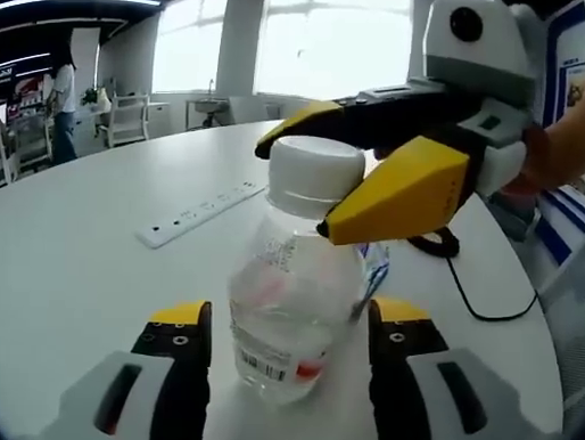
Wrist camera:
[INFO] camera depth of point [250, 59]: 2.358 m
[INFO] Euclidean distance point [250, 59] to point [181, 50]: 1.491 m
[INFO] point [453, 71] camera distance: 0.099 m
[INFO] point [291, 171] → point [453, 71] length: 0.125 m
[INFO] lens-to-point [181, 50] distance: 2.749 m
